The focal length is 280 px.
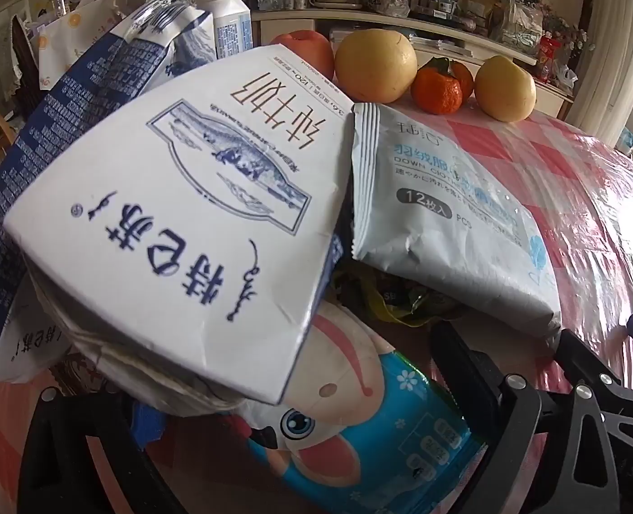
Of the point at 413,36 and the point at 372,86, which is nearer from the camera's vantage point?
the point at 372,86

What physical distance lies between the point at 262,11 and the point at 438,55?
0.794m

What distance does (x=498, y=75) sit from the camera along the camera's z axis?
187mm

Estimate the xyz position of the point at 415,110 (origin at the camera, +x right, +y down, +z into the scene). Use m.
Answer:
(0.093, -0.137, 0.223)

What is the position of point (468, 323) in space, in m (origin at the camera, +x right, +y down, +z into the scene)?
(0.071, 0.031, 0.113)

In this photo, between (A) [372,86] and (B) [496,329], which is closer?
(B) [496,329]

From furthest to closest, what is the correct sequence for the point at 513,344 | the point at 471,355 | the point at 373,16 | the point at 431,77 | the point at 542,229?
the point at 373,16 → the point at 431,77 → the point at 542,229 → the point at 513,344 → the point at 471,355

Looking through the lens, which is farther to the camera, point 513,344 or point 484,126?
point 484,126

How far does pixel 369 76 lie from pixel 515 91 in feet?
0.507

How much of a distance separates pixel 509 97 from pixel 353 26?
3.647 feet

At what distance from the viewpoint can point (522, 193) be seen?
167 millimetres

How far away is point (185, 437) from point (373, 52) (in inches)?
10.63

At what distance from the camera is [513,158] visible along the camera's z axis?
0.193m

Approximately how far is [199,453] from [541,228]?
23.4 centimetres

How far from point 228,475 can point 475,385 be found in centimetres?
9.3

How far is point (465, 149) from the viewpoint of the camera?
7.62 inches

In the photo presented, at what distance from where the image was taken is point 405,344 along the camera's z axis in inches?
4.31

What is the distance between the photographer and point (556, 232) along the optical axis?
146 mm

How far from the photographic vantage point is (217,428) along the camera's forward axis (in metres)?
0.088

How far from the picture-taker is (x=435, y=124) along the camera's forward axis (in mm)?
213

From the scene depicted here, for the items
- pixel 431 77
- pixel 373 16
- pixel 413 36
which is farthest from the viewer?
pixel 413 36

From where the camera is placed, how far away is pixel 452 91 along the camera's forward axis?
0.195 meters

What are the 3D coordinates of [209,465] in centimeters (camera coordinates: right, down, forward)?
(-4.1, 8.1, 7.9)
